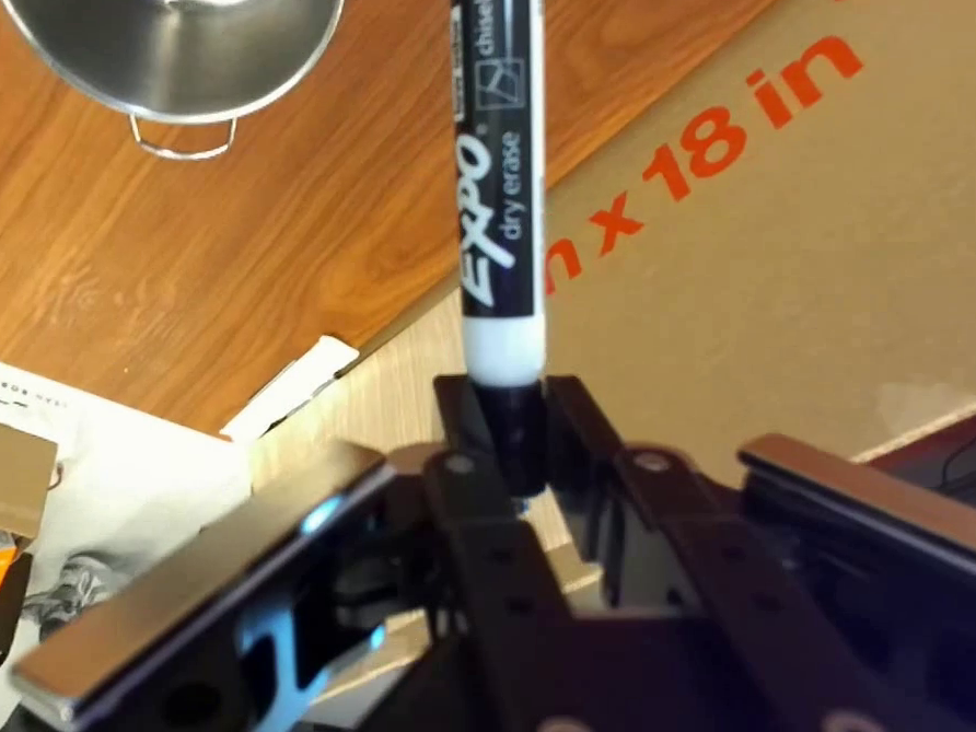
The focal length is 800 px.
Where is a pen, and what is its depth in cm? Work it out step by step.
Pixel: (503, 216)
Opposite edges: (458, 220), (543, 219)
Size in pixels = √((543 − 458)² + (220 − 219)²) = 85 px
Real size ≈ 1.6 cm
Depth = focal length × real size / size in pixels = 800 × 1.6 / 85 = 15.1 cm
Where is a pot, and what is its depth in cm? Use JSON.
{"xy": [183, 30], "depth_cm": 28.3}
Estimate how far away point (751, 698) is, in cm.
7.7
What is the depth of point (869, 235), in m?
0.26
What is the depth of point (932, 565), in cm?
10.3
